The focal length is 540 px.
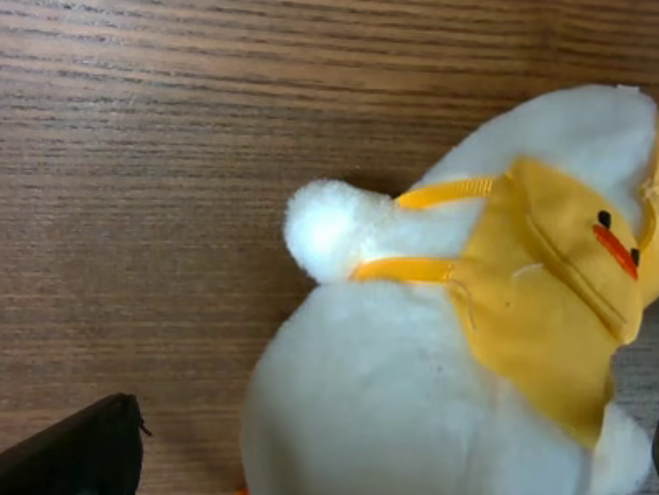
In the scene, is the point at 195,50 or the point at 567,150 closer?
the point at 567,150

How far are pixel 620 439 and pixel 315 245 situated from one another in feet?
0.255

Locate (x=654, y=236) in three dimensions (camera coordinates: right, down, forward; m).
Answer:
(0.062, -0.002, 0.094)

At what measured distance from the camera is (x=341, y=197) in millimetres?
114

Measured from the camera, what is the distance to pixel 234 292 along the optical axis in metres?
0.149

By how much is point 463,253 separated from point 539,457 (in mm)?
36

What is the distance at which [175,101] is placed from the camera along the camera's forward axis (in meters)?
0.134

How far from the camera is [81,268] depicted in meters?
0.148

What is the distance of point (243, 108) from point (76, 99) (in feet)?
0.126

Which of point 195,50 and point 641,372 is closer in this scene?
point 195,50

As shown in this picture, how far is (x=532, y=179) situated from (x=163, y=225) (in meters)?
0.093

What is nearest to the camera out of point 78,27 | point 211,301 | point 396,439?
point 396,439

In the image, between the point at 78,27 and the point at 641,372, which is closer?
the point at 78,27

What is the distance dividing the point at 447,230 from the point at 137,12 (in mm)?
88

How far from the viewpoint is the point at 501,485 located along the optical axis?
0.080m

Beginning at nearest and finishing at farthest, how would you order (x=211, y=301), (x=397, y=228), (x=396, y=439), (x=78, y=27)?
(x=396, y=439) < (x=397, y=228) < (x=78, y=27) < (x=211, y=301)

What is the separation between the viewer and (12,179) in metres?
0.141

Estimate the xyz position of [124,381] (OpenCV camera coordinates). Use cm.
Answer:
(-5.6, 3.7, 15.8)

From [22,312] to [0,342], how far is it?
0.43 inches

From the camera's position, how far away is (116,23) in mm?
128

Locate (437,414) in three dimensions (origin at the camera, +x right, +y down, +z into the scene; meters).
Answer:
(0.017, 0.027, 0.084)

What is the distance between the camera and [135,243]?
14.5cm

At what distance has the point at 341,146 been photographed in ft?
0.444
